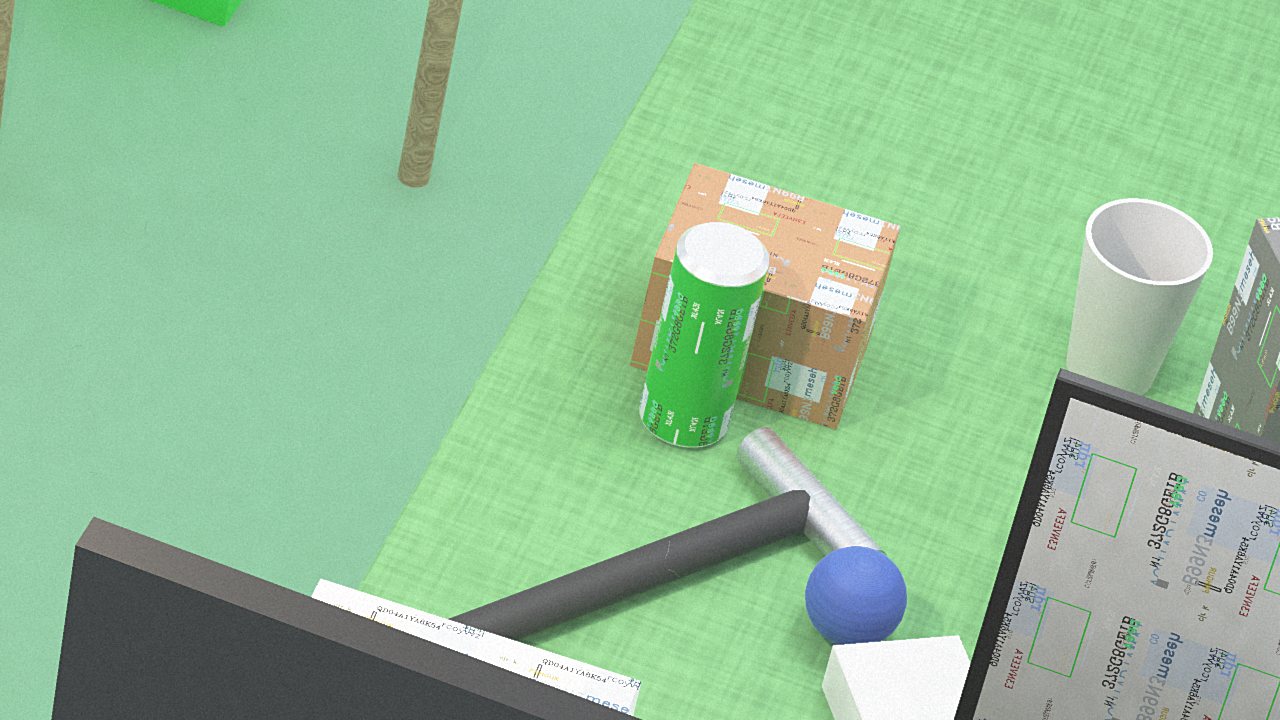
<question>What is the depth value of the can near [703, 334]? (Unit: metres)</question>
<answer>Approx. 3.04 m.</answer>
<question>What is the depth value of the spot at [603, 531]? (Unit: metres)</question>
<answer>Approx. 3.04 m.</answer>
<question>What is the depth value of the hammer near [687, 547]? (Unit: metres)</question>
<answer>Approx. 3.01 m.</answer>
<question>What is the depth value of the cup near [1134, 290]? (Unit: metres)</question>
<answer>Approx. 3.13 m.</answer>
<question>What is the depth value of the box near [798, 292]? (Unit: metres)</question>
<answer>Approx. 3.09 m.</answer>
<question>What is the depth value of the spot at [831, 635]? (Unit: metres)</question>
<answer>Approx. 2.98 m.</answer>
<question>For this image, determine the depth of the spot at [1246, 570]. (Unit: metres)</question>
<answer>Approx. 2.48 m.</answer>
